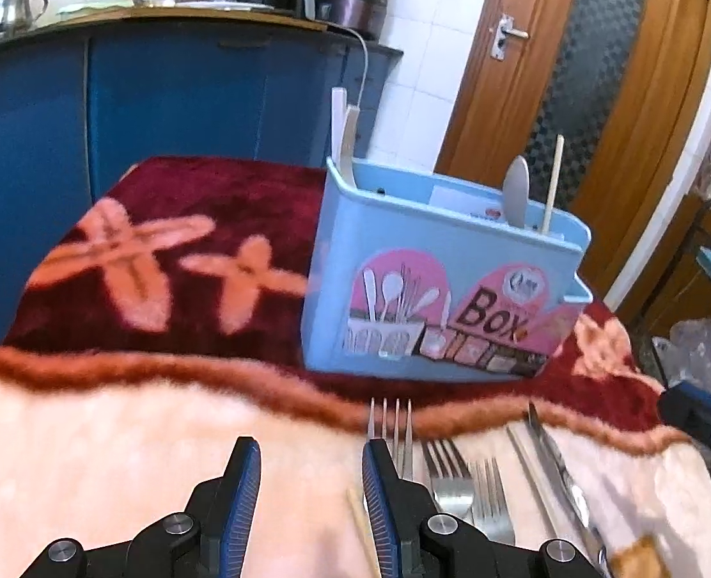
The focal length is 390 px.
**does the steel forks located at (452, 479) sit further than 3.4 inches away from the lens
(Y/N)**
Y.

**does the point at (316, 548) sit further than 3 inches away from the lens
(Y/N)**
Y.

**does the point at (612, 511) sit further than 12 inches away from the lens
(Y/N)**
N.

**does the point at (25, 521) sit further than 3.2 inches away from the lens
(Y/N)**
Y.

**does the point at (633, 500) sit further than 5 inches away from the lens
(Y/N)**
Y.

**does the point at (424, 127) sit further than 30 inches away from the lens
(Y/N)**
Y.

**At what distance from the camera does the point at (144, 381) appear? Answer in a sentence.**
Seen from the camera, the point at (144, 381) lies at a depth of 7.2 inches.

